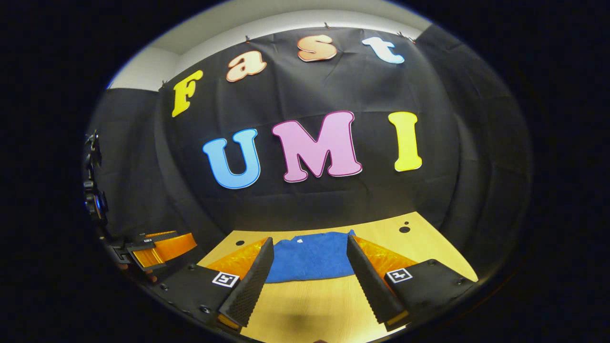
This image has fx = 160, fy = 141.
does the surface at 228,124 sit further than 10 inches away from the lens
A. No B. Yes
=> B. Yes
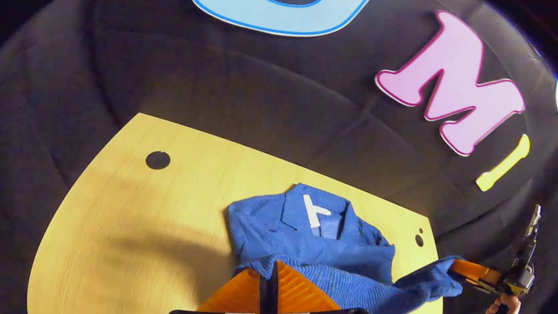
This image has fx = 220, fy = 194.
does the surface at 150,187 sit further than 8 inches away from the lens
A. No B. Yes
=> B. Yes
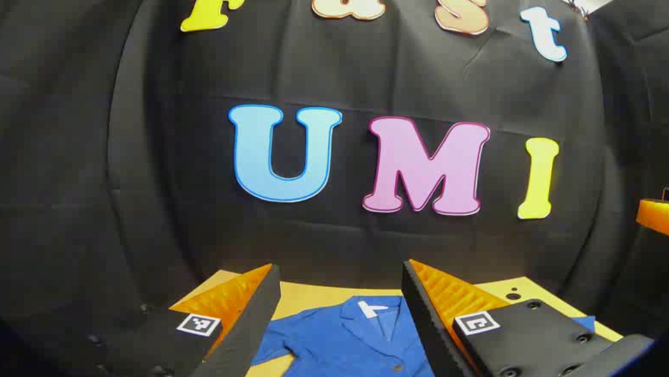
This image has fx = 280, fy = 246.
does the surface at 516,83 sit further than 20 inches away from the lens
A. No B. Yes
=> B. Yes
